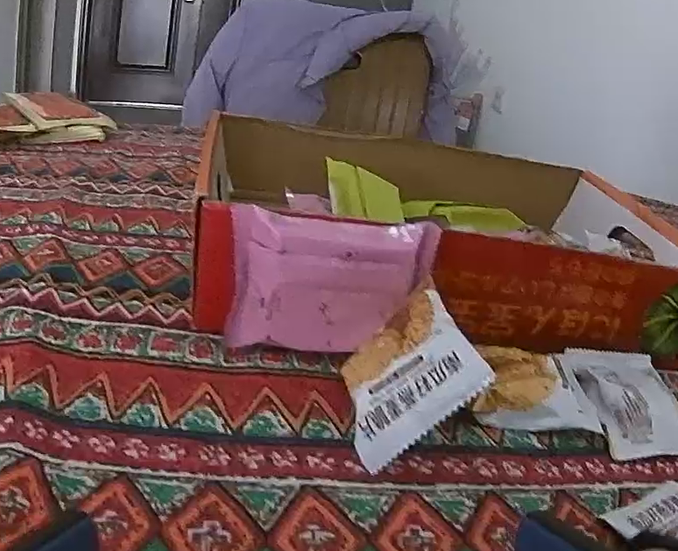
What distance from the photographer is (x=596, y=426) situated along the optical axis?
0.968ft

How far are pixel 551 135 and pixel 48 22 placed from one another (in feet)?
10.63

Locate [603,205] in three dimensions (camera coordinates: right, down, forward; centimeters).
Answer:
(22.4, -6.4, 52.5)

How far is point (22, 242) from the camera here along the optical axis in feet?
1.29

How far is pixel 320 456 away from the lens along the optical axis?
0.836 feet

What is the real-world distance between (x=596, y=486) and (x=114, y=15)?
4854 millimetres

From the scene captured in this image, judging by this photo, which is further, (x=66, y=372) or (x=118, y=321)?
(x=118, y=321)

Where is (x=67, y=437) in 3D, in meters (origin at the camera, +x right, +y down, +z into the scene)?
(-0.107, 0.062, 0.236)

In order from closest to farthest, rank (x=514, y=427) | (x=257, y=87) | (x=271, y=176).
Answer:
(x=514, y=427), (x=271, y=176), (x=257, y=87)

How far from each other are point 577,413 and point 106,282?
26.4 centimetres

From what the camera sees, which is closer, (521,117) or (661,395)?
(661,395)

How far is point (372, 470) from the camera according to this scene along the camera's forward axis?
0.25 metres

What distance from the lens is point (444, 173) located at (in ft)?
1.80

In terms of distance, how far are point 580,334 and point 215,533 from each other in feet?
0.80

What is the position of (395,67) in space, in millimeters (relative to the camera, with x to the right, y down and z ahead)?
(120, -437, 1327)

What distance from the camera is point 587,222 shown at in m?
0.54

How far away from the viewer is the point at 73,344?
0.972 ft

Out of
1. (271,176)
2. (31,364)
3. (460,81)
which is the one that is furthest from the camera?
(460,81)

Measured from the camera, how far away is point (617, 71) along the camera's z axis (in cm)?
144.6

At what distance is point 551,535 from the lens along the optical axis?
11.5 cm

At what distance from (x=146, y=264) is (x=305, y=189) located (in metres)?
0.18

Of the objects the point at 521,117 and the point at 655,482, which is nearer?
the point at 655,482

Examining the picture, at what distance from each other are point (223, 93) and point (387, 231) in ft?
3.60
